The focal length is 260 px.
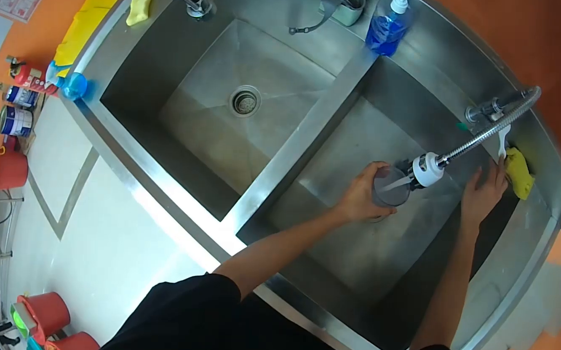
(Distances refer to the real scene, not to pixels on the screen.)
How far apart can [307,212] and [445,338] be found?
564 millimetres

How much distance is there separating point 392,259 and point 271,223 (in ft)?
1.445

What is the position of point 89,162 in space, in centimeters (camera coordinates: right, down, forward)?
(-137.4, -9.3, 149.1)

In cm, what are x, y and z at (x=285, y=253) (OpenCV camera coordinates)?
(0.9, 12.0, 38.4)

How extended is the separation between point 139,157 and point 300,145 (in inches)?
14.75

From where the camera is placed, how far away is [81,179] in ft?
4.920

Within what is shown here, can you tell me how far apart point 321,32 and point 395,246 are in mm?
705

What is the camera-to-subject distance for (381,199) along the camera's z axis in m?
0.463

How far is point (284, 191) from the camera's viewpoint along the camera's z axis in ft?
2.545

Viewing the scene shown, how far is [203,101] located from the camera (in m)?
0.847

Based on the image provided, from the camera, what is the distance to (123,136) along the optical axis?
0.553m

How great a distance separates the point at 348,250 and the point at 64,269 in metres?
2.262

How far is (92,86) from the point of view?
58.2cm

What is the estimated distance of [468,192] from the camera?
0.391 m

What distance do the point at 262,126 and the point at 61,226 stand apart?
196.4 cm

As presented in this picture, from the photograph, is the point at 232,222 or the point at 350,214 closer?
the point at 350,214

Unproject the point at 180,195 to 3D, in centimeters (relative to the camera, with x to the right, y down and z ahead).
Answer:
(-21.3, 4.4, 52.1)

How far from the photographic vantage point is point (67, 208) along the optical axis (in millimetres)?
1515

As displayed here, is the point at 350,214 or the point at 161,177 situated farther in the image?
the point at 161,177

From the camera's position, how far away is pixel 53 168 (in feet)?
5.048
